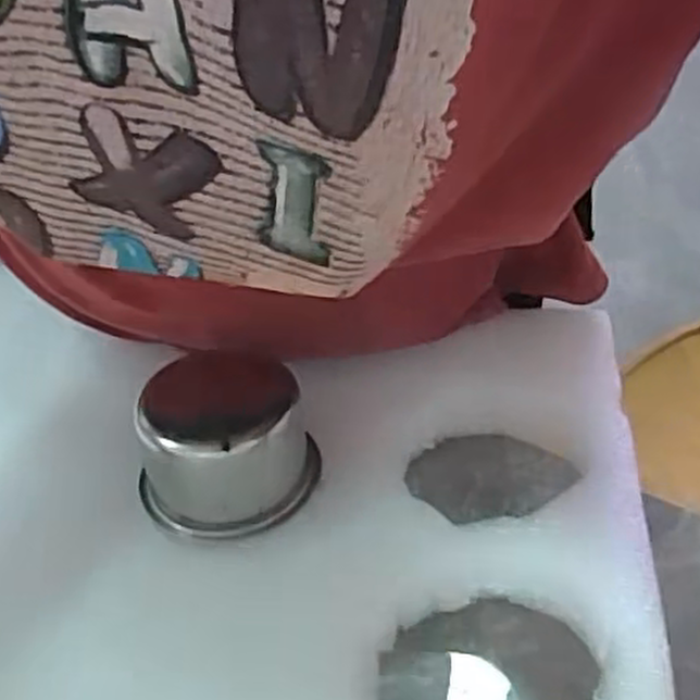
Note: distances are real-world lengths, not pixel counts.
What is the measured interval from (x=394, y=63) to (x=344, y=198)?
0.051 metres

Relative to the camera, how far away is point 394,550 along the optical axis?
0.354 metres

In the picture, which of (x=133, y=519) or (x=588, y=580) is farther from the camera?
(x=133, y=519)

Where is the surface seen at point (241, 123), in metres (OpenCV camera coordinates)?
(-0.029, -0.061, 0.231)

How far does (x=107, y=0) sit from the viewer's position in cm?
21.5

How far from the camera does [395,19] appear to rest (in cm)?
19.1

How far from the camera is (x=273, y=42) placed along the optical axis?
0.666ft

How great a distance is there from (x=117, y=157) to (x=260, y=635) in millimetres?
175

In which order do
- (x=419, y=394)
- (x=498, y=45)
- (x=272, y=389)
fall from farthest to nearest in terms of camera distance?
(x=419, y=394)
(x=272, y=389)
(x=498, y=45)

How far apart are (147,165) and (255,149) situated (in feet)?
0.119

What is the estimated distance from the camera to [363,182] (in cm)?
23.2

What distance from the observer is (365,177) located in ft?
0.754

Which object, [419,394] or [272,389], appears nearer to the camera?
[272,389]

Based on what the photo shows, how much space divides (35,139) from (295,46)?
9.6cm

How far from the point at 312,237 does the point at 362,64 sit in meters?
0.070

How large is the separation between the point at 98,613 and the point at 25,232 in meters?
0.147

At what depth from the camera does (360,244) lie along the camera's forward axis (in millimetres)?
255

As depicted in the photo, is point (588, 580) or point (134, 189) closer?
point (134, 189)

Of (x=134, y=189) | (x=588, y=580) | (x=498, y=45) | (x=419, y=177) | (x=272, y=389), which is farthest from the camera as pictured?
(x=272, y=389)

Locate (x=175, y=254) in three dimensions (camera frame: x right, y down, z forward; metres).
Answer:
(-0.059, -0.032, 0.289)

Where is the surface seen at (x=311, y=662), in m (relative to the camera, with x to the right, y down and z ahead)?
(-0.014, 0.110, 0.305)

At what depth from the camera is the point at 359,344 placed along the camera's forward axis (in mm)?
411

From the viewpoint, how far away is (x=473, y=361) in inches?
18.82
